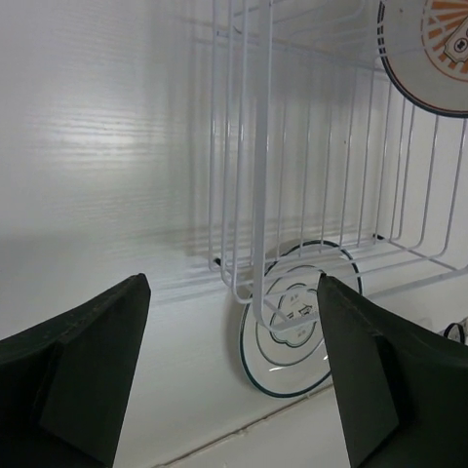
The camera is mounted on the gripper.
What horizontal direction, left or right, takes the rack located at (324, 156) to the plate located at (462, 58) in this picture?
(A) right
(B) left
A
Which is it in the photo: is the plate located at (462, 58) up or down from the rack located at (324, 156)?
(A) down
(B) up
B
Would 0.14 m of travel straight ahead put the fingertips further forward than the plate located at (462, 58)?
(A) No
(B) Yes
A
